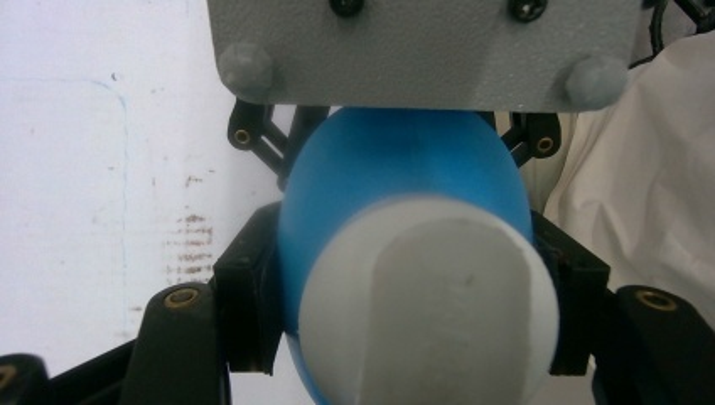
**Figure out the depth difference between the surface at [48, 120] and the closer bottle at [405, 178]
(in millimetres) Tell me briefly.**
The gap is 252 millimeters.

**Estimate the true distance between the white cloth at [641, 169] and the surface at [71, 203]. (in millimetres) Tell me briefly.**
Estimated: 551 millimeters.

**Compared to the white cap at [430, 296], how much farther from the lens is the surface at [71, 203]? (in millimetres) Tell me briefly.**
Close to 265 millimeters.

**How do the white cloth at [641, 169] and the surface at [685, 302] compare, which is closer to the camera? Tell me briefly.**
It's the surface at [685, 302].

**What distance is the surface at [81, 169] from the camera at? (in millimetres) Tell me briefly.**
The depth is 319 millimeters.

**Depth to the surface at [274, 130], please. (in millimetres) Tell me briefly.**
Maybe 127 millimeters.

